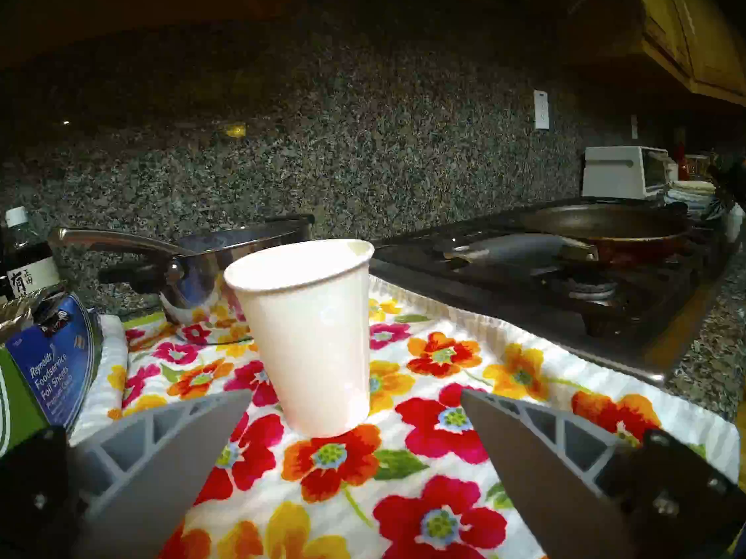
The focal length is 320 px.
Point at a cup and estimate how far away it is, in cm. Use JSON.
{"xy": [303, 297], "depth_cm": 14.9}
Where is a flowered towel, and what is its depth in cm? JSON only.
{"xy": [386, 526], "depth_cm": 13.1}
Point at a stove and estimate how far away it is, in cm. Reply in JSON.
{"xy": [631, 320], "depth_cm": 22.3}
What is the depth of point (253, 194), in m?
0.56
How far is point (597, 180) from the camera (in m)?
0.98
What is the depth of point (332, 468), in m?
0.17
